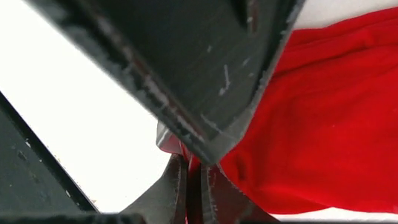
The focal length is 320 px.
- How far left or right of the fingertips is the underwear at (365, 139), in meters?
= right: 0.093
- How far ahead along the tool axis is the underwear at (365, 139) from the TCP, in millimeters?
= 16
